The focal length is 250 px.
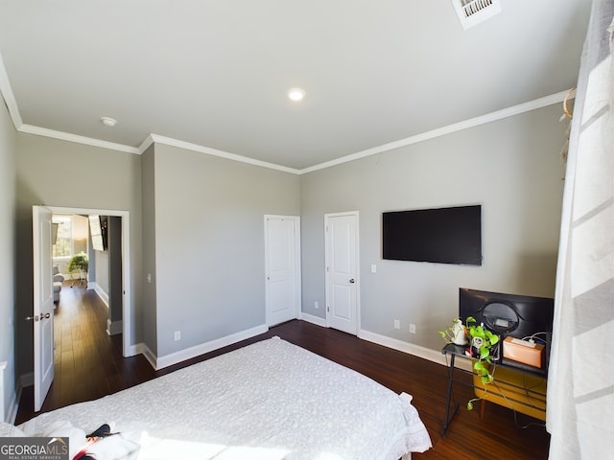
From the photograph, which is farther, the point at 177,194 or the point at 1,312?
the point at 177,194

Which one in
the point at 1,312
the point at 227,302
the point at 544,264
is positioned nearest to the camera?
the point at 1,312

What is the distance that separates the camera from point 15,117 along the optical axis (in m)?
2.46

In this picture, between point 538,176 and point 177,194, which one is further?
point 177,194

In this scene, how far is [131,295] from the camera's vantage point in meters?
3.41

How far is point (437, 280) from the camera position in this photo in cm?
304

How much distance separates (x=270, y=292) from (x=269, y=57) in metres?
3.46

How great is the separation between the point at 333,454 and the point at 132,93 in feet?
9.64

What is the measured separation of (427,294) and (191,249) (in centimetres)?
308

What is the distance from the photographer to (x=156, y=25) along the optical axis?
1.49 m

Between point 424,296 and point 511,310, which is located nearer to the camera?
point 511,310

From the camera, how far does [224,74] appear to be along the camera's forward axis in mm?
1950

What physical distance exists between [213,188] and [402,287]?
296cm

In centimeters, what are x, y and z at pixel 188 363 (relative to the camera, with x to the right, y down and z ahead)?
(-148, 168, 316)

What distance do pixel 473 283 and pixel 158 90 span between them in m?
3.62

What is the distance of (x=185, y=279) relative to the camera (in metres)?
3.28

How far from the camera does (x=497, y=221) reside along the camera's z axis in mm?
2641

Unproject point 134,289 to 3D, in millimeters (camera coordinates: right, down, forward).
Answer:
(-2341, 815, 3430)

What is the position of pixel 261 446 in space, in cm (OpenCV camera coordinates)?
(-22, 103, 120)

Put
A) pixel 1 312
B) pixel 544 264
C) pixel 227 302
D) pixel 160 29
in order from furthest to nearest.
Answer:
pixel 227 302 → pixel 544 264 → pixel 1 312 → pixel 160 29

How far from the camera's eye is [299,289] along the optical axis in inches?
188

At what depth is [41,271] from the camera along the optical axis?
2488 millimetres

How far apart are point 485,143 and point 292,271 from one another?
3421 millimetres
